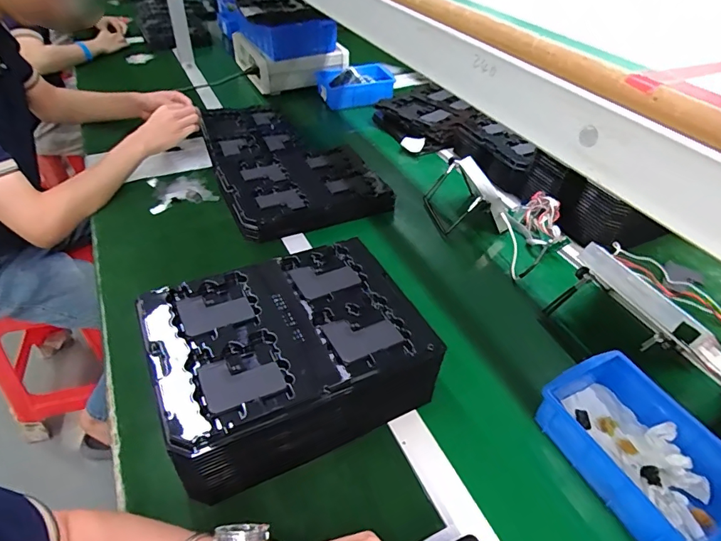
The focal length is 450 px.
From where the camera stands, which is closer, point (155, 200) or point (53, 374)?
point (155, 200)

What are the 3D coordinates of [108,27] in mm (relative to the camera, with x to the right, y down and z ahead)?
(-808, -778, 1441)

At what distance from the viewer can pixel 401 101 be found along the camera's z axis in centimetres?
116.2

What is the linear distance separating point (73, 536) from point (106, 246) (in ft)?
1.68

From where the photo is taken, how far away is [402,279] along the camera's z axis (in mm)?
724

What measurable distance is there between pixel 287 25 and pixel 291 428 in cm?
107.2

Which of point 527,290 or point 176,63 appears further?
point 176,63

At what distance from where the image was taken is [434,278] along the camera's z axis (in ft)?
2.53

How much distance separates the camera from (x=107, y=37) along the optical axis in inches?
54.46

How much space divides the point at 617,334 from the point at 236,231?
0.64 m

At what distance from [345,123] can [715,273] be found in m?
0.90

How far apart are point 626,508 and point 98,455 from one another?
1.26m

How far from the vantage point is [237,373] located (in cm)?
45.6

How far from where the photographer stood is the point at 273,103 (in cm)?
127.0

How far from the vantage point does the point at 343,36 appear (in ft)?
4.12

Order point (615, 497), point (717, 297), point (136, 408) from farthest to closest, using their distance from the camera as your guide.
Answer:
point (717, 297)
point (136, 408)
point (615, 497)

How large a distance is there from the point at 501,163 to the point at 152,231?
0.72m

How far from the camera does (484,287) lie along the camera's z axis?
77.5 cm

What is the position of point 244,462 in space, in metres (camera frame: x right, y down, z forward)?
(-0.116, 0.192, 0.449)

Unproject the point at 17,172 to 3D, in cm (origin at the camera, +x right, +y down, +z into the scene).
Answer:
(-56.6, -16.2, 74.3)

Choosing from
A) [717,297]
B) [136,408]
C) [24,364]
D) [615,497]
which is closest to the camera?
[615,497]

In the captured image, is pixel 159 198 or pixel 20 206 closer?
pixel 20 206

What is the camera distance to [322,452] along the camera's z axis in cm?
51.6
